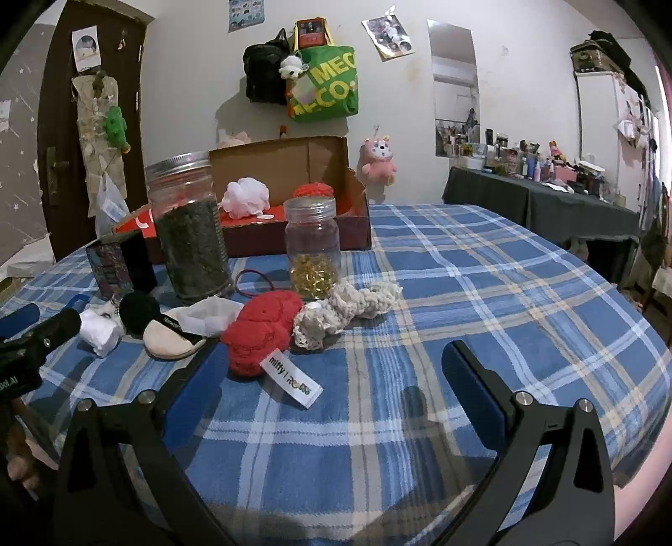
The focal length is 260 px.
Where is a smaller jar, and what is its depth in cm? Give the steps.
Location: (311, 232)
Opposite edges: (286, 249), (340, 246)
Apparent size = √((340 − 286)² + (249 − 246)²) = 54 px
True size ≈ 4.2 cm
Distance from the camera = focal length × true size ÷ apparent size = 260 × 4.2 ÷ 54 = 20.2 cm
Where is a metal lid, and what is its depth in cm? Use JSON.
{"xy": [197, 160], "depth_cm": 15.8}
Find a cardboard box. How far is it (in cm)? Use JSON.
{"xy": [285, 164], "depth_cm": 48.4}
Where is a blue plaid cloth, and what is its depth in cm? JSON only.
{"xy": [386, 458], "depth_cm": 8.7}
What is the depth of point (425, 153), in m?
1.244
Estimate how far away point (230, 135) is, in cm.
119.1
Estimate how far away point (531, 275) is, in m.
0.208
